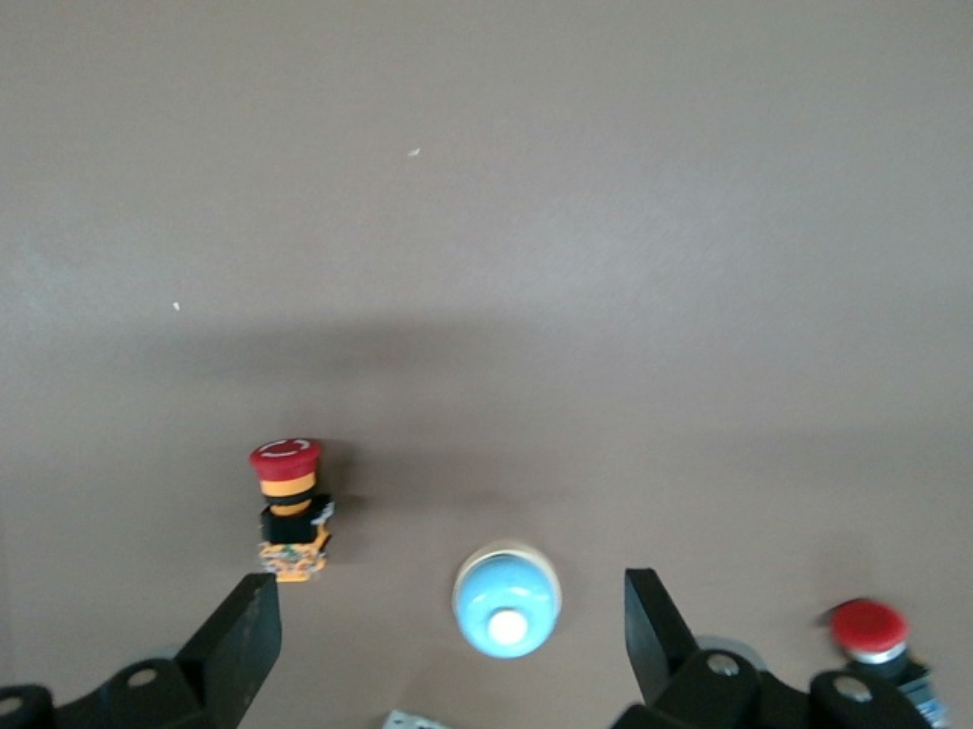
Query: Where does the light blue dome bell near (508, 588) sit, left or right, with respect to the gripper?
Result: right
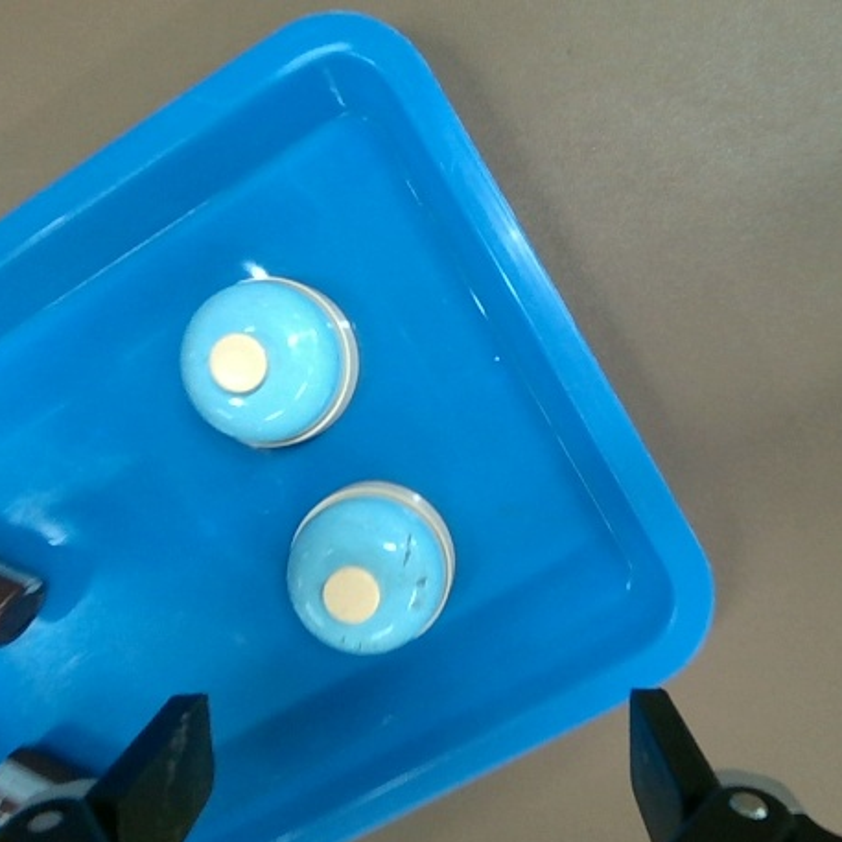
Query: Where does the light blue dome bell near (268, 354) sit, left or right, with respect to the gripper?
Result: left
